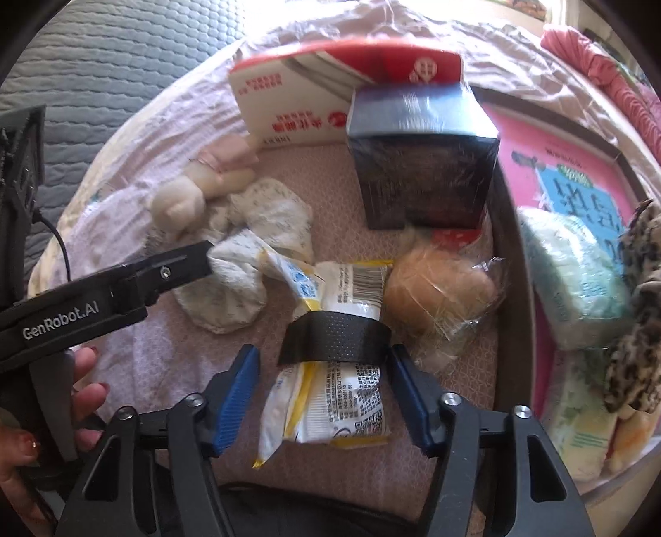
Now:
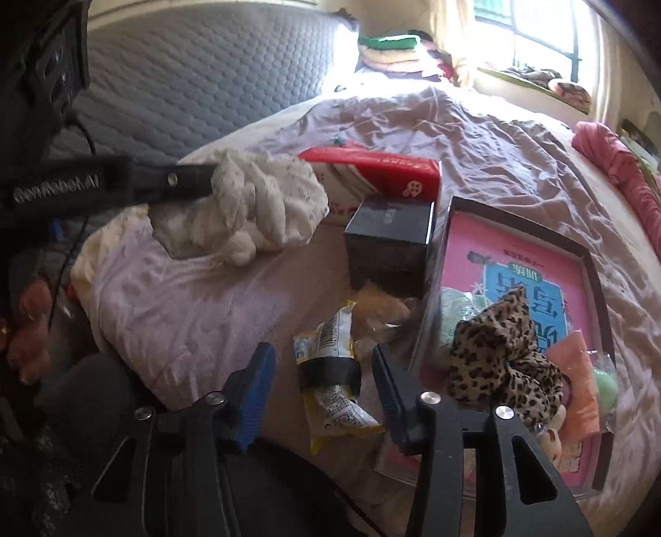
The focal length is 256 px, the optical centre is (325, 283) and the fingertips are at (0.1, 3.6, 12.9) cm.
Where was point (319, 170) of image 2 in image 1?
[271, 72]
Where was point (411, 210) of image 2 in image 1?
[439, 94]
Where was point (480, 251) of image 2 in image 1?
[522, 151]
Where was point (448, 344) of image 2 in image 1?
[592, 314]
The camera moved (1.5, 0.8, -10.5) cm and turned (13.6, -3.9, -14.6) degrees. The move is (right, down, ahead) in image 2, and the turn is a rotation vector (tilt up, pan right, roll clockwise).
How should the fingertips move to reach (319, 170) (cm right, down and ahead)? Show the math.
Match in image 1: (271, 72)
Lens distortion: too large to triangulate
Depth by eye ≈ 27.5 cm
Right of the camera ≈ -0.8 cm
Down from the camera ≈ -12.9 cm
Offset = (right, down, depth) − fingertips = (-0.8, -12.9, 27.5) − (0.1, 3.6, 12.9) = (-0.9, -16.5, 14.6) cm
Is that point where the fingertips would close? no
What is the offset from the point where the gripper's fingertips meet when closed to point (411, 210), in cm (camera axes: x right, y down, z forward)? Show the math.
Match in image 1: (439, 94)
Lens distortion: too large to triangulate
Depth by eye ≈ 22.7 cm
Right of the camera ≈ 8.2 cm
Down from the camera ≈ -6.9 cm
Offset = (right, down, depth) − fingertips = (8.2, -6.9, 22.7) − (0.1, 3.6, 12.9) = (8.1, -10.5, 9.8) cm
Is that point where the fingertips would close? no
